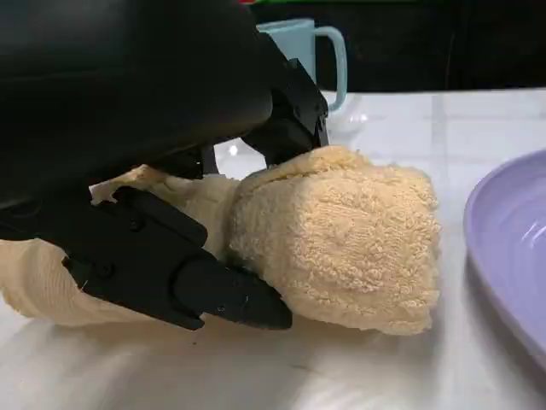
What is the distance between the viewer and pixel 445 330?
0.428 ft

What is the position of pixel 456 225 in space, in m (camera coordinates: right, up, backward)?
(0.099, -0.010, -0.185)

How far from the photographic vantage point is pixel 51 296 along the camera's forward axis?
0.129m

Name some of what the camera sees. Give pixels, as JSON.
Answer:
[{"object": "towel", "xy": [341, 231]}]

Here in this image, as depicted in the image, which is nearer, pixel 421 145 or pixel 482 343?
pixel 482 343

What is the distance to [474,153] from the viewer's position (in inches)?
9.93

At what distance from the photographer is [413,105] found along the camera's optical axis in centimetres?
36.9

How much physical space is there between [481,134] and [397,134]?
67 mm

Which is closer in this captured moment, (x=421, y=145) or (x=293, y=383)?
(x=293, y=383)

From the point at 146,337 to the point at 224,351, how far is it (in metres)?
0.040

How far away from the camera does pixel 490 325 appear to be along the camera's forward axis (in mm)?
129

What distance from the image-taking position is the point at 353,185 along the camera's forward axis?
0.359 feet

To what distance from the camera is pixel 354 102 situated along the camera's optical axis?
415 millimetres

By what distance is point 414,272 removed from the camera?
4.02 inches

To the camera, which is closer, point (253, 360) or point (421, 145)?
point (253, 360)

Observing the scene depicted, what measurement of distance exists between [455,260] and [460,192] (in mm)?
66

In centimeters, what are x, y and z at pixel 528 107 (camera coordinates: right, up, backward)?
(23.6, 9.4, -31.2)

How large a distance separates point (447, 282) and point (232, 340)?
0.327ft
